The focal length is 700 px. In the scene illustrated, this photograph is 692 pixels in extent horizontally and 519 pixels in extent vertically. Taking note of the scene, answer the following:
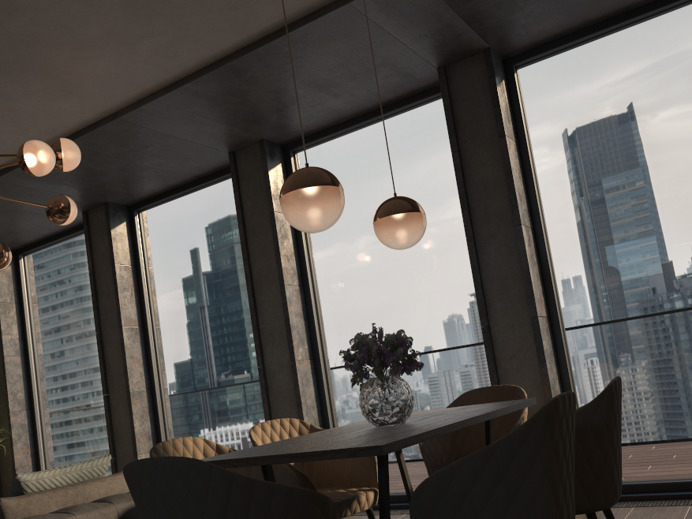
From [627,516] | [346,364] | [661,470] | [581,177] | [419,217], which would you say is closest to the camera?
[346,364]

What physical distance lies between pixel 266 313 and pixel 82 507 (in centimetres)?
277

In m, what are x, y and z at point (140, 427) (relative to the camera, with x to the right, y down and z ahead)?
(-1.91, 1.55, 6.31)

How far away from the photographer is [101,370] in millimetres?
6534

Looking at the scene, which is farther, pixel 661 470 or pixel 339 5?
pixel 661 470

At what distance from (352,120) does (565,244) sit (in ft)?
6.35

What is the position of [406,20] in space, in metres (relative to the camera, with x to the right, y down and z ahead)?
(0.35, -1.39, 4.24)

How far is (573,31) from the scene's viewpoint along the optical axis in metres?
4.72

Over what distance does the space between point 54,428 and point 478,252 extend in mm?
5152

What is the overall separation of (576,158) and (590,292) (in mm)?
880

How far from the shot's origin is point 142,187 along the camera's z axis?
6387 millimetres

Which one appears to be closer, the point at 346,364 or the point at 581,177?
the point at 346,364

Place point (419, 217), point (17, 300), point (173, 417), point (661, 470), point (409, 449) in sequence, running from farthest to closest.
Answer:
point (17, 300), point (173, 417), point (409, 449), point (661, 470), point (419, 217)

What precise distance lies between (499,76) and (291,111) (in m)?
1.50

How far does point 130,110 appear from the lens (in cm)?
482

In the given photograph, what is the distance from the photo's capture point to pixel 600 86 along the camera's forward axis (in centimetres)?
465

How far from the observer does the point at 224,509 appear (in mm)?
1685

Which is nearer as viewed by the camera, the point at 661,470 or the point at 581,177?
the point at 661,470

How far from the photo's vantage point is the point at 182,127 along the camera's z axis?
5.22 m

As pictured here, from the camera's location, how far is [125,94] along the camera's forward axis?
15.3ft

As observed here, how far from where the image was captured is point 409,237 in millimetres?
3072

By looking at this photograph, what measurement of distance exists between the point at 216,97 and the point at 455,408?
9.15ft

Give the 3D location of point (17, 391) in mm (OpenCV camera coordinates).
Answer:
(-3576, 1435, 7401)
